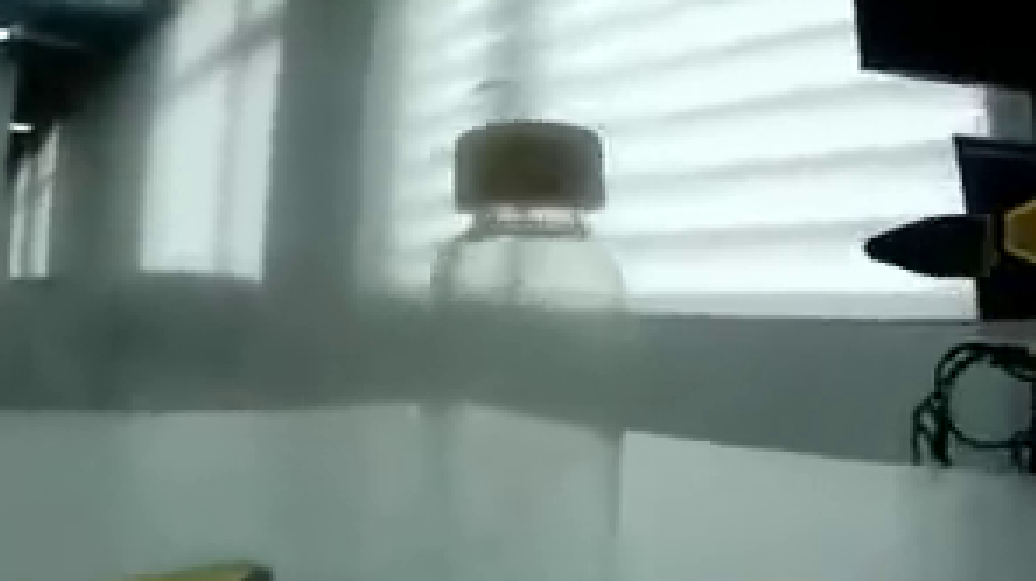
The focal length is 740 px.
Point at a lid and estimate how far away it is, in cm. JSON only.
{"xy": [544, 166], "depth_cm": 21.9}
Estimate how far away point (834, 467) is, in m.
0.738
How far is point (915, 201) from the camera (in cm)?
121.2
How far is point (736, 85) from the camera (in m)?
1.470
